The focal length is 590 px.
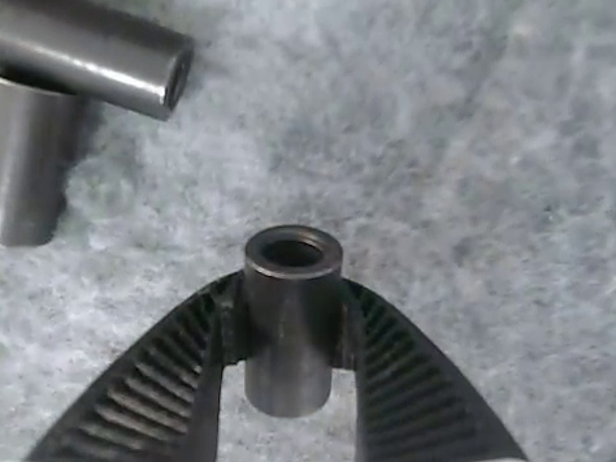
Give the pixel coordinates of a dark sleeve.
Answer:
(289, 348)

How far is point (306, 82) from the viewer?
0.414ft

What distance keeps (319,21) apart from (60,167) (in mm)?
63

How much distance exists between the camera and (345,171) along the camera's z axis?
133 mm

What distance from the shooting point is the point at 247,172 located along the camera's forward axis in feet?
0.439

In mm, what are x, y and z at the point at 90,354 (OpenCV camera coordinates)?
(-55, 31, 152)

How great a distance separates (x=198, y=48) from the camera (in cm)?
12.5

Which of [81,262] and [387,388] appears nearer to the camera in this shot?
[387,388]

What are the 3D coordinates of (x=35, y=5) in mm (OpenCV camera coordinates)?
(-52, -43, 110)

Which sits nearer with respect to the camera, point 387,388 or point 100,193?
point 387,388

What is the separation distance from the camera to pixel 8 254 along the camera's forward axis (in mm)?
143

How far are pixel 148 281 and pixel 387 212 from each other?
6.0 cm

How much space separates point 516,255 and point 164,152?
8.5cm

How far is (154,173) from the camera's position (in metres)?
0.135

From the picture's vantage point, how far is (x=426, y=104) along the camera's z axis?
0.127 meters

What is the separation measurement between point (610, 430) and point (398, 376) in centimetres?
8.6

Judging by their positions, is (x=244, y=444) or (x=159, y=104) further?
(x=244, y=444)

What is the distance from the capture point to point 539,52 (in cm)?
12.2
